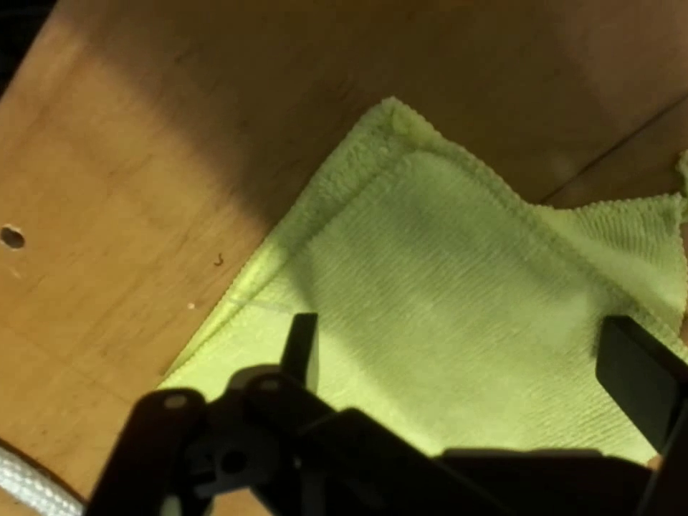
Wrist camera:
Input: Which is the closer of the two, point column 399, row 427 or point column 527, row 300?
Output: Point column 527, row 300
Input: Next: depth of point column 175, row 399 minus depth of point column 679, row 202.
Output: -52 millimeters
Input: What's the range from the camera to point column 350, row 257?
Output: 175 millimeters
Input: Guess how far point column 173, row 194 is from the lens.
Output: 182 millimeters
